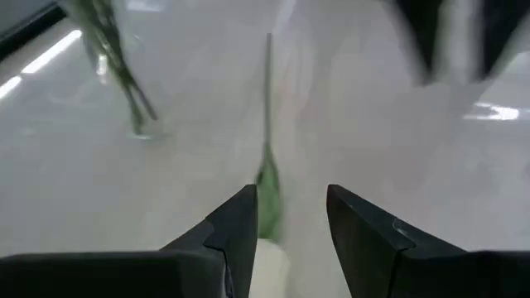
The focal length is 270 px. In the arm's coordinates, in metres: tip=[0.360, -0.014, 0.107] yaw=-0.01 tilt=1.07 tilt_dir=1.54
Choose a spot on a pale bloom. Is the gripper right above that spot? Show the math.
Pale bloom: pixel (269, 265)
Where the gripper would land: (278, 272)
Error right in the image ≈ -0.006 m
Error up in the image ≈ 0.005 m
Image right, in the arm's axes = (cos(yaw), sin(yaw)) = (cos(-0.01), sin(-0.01)) = (1.000, -0.010)
Image up, in the arm's axes = (-sin(yaw), cos(yaw)) = (0.010, 1.000)
Move = error right × image right + error up × image up = -0.006 × (1.000, -0.010) + 0.005 × (0.010, 1.000) = (-0.006, 0.005) m
Goal = tip + move = (0.360, -0.014) + (-0.006, 0.005) = (0.354, -0.009) m
Distance to move = √((-0.006)² + 0.005²) = 0.008 m
Lined up (within 0.02 m)? 0.008 < 0.02, so yes
